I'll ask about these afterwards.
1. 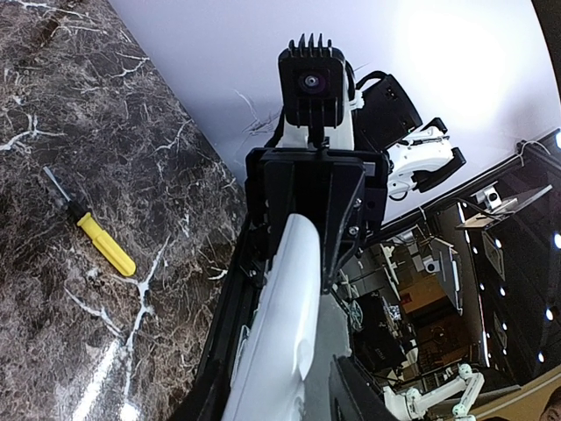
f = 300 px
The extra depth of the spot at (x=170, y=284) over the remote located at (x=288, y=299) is 263 mm.
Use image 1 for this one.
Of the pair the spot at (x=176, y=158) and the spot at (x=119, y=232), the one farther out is the spot at (x=176, y=158).
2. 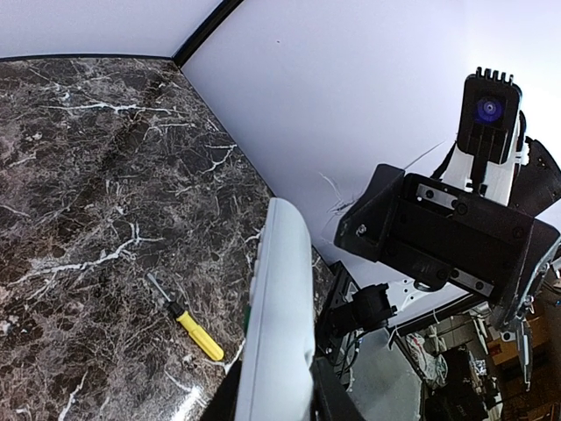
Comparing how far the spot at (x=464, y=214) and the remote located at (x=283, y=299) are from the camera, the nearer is the remote located at (x=283, y=299).
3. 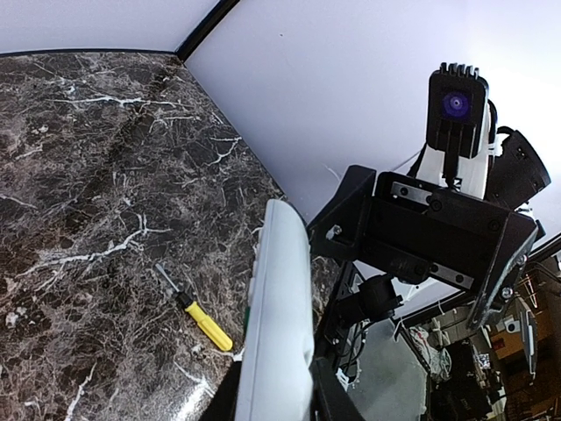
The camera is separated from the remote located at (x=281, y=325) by 82 mm.
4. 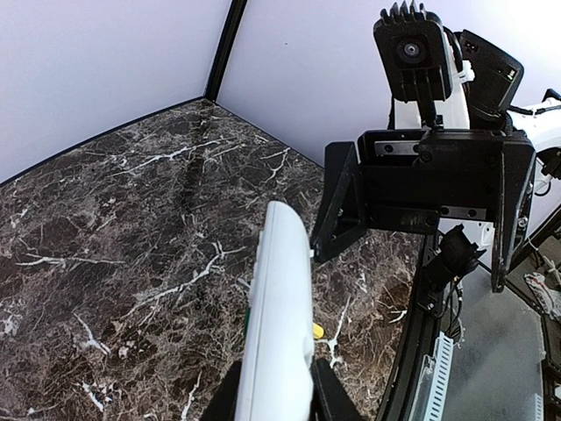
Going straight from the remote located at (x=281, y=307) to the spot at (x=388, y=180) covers 137 mm.
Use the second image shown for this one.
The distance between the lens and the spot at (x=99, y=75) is 464 mm.
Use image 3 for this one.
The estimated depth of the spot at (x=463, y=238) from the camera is 166 mm.
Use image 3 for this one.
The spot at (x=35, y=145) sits 303 mm from the camera.
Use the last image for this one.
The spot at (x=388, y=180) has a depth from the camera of 190 mm.
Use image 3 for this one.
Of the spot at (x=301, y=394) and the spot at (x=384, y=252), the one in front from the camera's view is the spot at (x=301, y=394).
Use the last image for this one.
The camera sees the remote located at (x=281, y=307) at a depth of 87 mm.
